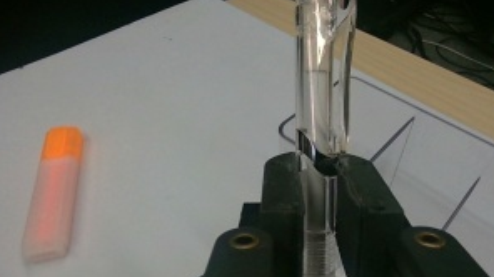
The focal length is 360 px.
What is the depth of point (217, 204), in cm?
26.7
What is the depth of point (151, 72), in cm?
37.2
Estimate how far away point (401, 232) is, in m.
0.072
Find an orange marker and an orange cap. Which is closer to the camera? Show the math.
Orange marker: pixel (47, 227), depth ≈ 23.6 cm
Orange cap: pixel (62, 142), depth ≈ 28.4 cm
Comparison: 23.6 < 28.4
Answer: orange marker
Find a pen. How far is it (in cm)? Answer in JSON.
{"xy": [326, 0], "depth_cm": 8.4}
